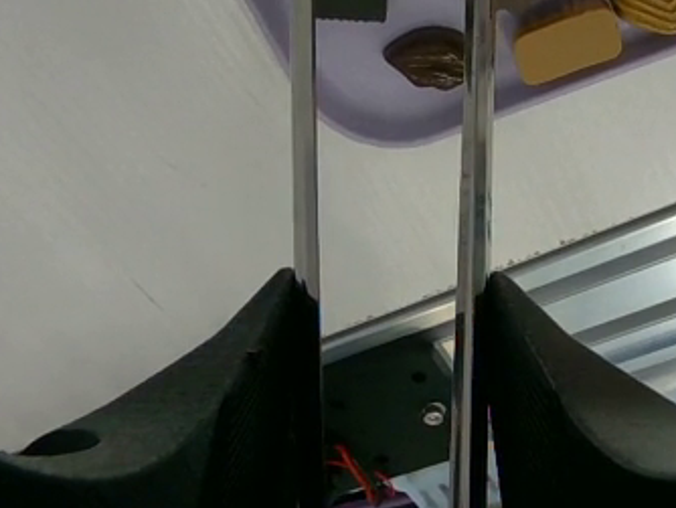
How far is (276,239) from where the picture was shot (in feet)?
1.031

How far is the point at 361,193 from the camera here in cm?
29.6

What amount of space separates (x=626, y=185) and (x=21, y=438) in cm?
30.9

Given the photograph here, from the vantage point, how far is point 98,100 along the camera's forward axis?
285 mm

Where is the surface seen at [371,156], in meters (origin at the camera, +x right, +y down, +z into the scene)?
(0.012, -0.035, 0.286)

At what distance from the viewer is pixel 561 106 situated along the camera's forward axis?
265mm

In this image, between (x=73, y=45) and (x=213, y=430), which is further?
(x=73, y=45)

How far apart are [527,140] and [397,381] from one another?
0.127 m

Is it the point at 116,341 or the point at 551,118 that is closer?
the point at 551,118

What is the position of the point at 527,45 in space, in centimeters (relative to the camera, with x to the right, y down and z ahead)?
(5.7, -6.3, 23.4)

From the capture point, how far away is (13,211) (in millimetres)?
321

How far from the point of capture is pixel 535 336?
0.351 ft

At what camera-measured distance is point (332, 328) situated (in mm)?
341

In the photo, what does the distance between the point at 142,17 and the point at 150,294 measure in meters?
0.122

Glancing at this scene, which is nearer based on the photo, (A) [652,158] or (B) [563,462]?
(B) [563,462]

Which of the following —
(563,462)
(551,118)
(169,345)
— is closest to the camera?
(563,462)

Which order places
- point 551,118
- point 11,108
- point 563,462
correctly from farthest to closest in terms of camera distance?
point 11,108, point 551,118, point 563,462

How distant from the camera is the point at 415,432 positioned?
14.44 inches

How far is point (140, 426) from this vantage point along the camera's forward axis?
0.081 m

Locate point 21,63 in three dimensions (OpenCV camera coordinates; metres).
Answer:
(-0.109, -0.066, 0.279)

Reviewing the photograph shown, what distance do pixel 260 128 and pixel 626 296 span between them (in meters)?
0.158

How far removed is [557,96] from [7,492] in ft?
0.759

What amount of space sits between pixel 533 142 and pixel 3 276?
0.732 feet
